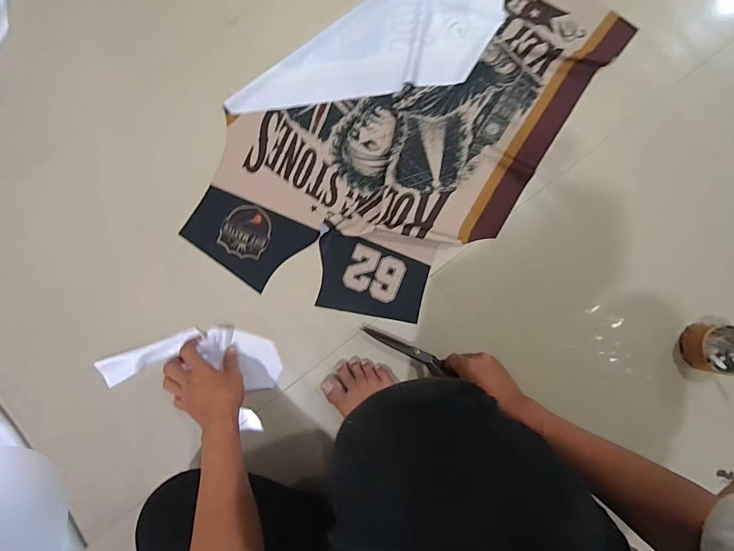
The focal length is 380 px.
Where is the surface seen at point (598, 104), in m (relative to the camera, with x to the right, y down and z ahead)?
(0.431, -0.317, 0.711)

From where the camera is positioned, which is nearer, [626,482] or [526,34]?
[626,482]

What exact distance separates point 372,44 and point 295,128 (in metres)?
0.211

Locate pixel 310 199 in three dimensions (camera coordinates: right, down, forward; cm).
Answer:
(-10.2, -13.7, 68.7)

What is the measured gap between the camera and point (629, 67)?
700 mm

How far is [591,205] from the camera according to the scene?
0.697 metres

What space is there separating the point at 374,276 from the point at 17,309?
639mm

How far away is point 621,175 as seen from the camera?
2.334 feet

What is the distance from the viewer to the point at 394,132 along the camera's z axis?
27.43 inches

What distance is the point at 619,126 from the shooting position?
707 mm

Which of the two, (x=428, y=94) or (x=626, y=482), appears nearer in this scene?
(x=626, y=482)

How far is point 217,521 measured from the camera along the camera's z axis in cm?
43.0

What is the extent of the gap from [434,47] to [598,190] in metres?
0.399

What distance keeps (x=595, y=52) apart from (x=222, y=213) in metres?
0.744

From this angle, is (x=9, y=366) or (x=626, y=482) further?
(x=9, y=366)

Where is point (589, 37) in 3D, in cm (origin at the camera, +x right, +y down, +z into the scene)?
(41.4, -44.4, 71.1)

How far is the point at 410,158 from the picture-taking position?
0.697m

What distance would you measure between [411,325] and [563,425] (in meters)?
0.276

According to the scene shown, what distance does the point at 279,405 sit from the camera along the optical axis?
2.146 ft

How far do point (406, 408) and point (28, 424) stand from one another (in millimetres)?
714

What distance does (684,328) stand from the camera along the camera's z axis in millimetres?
675
